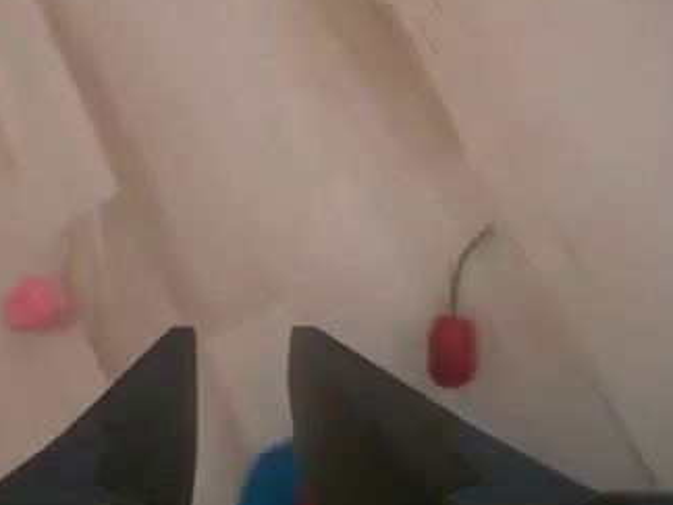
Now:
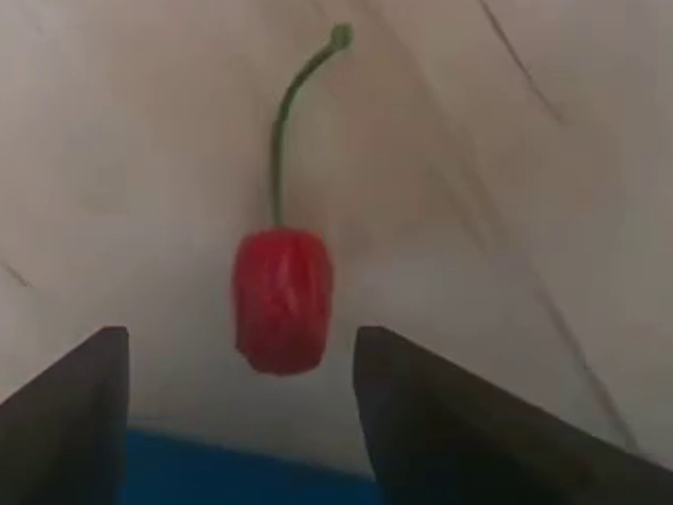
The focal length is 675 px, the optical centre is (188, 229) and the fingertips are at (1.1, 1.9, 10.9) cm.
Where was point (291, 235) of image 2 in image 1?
[459, 320]
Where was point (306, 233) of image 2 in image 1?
[467, 320]
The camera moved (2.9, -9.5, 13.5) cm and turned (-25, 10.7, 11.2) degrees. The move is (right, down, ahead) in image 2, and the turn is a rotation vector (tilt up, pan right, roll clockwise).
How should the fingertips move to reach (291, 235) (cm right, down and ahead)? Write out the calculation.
Same point in image 1: (459, 320)
Lens distortion: small
Without the rotation = (459, 320) rotated by (25, -10.7, -11.2) degrees = (314, -20)
Disparity in y = -20 - 235 = -255 px
Pixels from centre = -20 - 229 = -249 px
Depth = (focal length * move down - pixels from centre * move ahead) / disparity = (675 * (-9.5) - (-249) * 13.5) / (-255) = (-6412.5 - (-3361.5)) / (-255) = -3051 / (-255) = 12.0 cm
Right of the camera = (x - centre x) * depth / focal length = (291 - 188) * 12.0 / 675 = 1.8 cm
Down from the camera = (y - centre y) * depth / focal length = (235 - 229) * 12.0 / 675 = 0.1 cm
From the fingertips = (right, down, depth) - fingertips = (1.8, 0.1, 12.0) - (1.1, 1.9, 10.9) = (0.7, -1.8, 1.1) cm
Between the fingers? no
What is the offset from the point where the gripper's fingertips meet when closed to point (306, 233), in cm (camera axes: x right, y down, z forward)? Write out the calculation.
Same point in image 1: (467, 320)
Lens distortion: small
Without the rotation = (467, 320) rotated by (25, -10.7, -11.2) degrees = (321, -22)
Disparity in y = -22 - 233 = -255 px
Pixels from centre = -22 - 229 = -251 px
Depth = (focal length * move down - pixels from centre * move ahead) / disparity = (675 * (-9.5) - (-251) * 13.5) / (-255) = (-6412.5 - (-3388.5)) / (-255) = -3024 / (-255) = 11.9 cm
Right of the camera = (x - centre x) * depth / focal length = (306 - 188) * 11.9 / 675 = 2.1 cm
Down from the camera = (y - centre y) * depth / focal length = (233 - 229) * 11.9 / 675 = 0.1 cm
From the fingertips = (right, down, depth) - fingertips = (2.1, 0.1, 11.9) - (1.1, 1.9, 10.9) = (1.0, -1.8, 1.0) cm
Between the fingers? maybe
